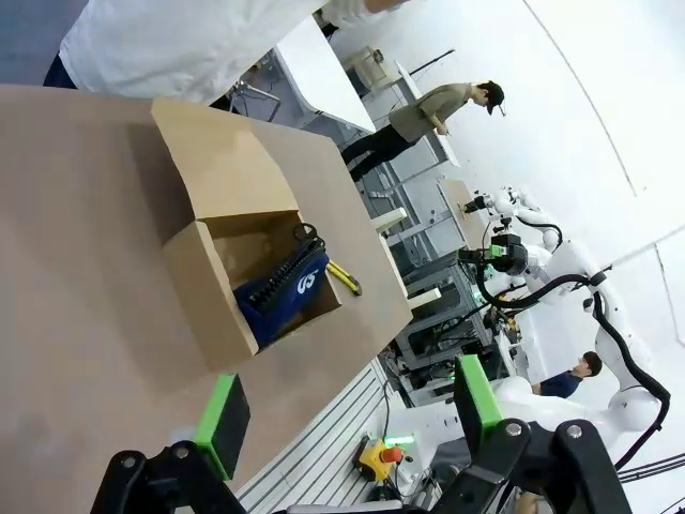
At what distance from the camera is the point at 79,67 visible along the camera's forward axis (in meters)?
0.507

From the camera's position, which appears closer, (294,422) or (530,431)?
(530,431)

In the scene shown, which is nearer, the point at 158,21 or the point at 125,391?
the point at 125,391

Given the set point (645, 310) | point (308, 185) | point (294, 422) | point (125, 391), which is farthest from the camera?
point (645, 310)

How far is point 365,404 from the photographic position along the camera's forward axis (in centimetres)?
96.2

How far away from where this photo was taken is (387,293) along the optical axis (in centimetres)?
103.7

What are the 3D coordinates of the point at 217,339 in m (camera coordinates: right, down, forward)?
(-0.157, 0.097, 0.463)

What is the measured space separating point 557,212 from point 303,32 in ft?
10.571

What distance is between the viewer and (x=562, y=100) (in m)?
3.280

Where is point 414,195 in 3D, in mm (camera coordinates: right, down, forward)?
(808, -761, 4309)

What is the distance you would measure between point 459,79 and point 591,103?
1443 mm

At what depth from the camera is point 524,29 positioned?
328.4 centimetres

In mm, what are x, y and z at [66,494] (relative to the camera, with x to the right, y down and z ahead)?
(-266, 222, 255)

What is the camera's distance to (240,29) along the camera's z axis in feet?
1.826

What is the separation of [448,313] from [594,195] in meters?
2.238

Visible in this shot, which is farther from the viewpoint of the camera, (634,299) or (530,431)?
(634,299)

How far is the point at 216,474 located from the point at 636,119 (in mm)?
4377

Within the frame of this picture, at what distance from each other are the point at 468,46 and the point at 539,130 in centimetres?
120.0

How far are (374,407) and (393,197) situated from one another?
3623 mm

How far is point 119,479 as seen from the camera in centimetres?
8.1

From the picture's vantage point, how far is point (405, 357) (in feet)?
8.895

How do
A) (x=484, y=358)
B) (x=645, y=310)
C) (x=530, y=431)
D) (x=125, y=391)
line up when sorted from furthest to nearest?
(x=645, y=310) → (x=484, y=358) → (x=125, y=391) → (x=530, y=431)

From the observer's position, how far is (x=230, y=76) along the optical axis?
2.240 feet
